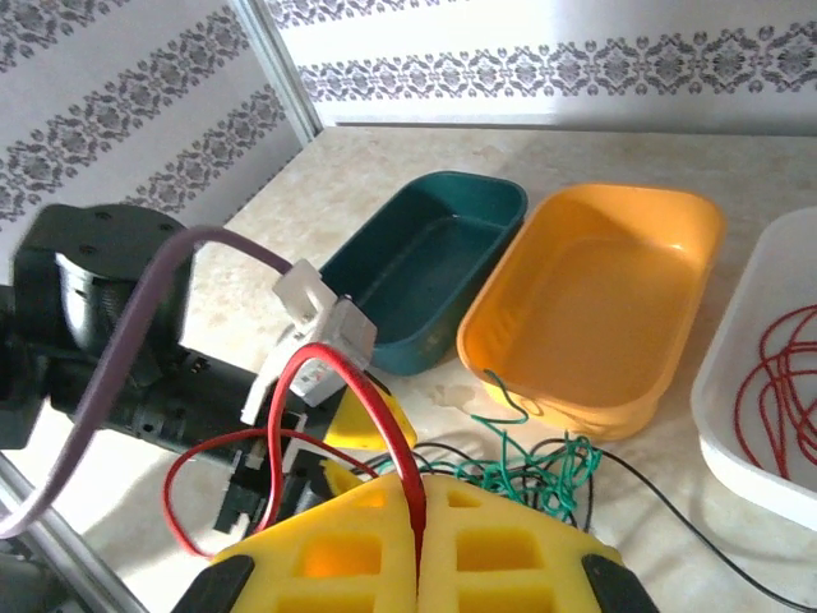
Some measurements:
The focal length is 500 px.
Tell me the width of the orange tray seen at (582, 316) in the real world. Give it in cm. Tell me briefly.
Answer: Probably around 16.3cm.
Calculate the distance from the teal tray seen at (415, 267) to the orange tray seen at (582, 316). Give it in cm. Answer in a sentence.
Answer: The distance is about 20.4cm.
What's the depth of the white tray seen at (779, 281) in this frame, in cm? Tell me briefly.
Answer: Approximately 41.0cm.
